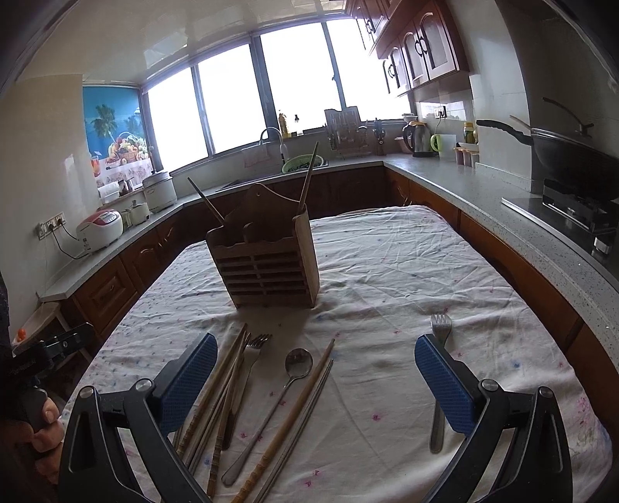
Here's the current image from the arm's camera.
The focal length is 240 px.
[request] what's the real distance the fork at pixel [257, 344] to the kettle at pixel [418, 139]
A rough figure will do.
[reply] About 1536 mm, straight-line.
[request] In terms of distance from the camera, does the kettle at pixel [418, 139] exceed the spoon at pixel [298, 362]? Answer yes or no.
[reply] Yes.
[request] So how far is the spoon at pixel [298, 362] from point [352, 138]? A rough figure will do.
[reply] It's about 1751 mm.
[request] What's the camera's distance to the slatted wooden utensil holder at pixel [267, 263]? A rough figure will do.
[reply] It's 332 mm away.
